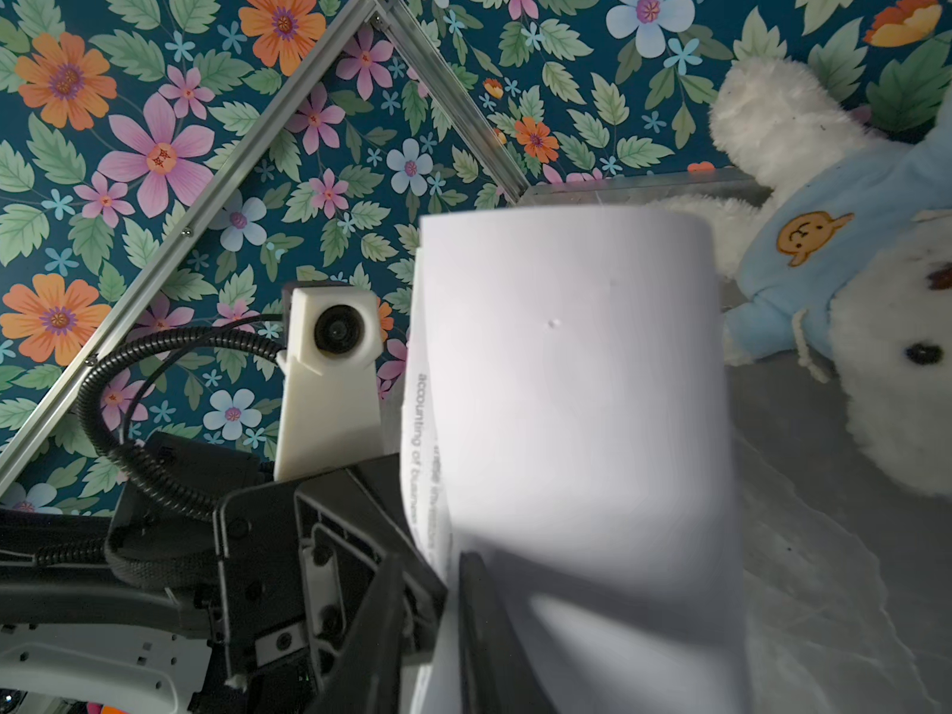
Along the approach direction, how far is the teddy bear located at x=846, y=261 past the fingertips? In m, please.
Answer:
0.179
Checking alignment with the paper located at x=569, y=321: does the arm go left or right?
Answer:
right
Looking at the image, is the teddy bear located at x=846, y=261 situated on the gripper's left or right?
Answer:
right
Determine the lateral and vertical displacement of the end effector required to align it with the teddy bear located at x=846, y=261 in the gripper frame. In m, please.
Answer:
right 0.259; up 0.023
